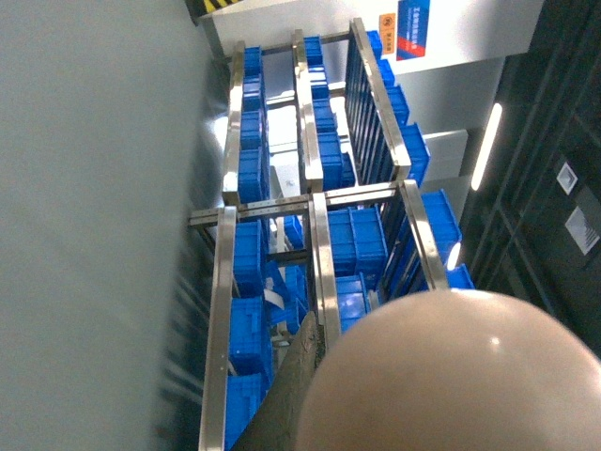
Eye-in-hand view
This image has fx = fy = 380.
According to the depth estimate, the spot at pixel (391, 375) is 74mm from the camera.
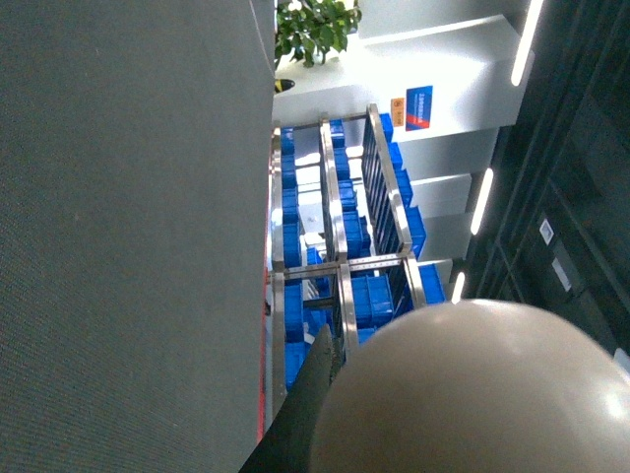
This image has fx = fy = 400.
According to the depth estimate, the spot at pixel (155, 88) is 416mm from the camera.
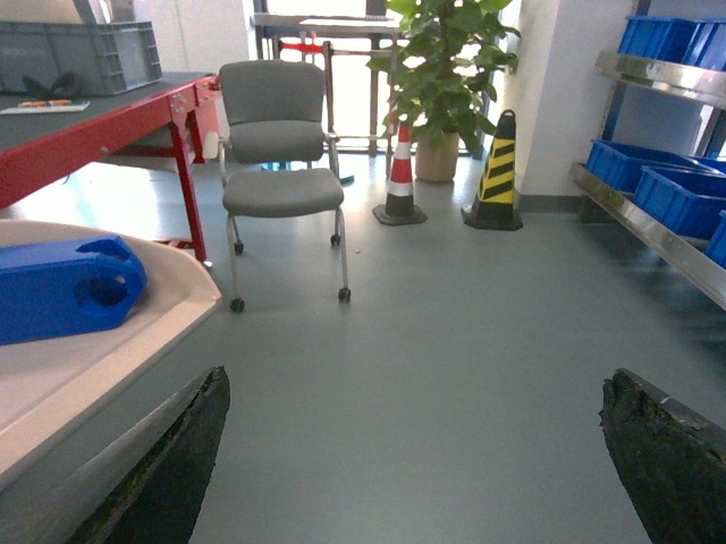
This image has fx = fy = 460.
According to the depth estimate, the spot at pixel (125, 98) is 1628mm from the camera.
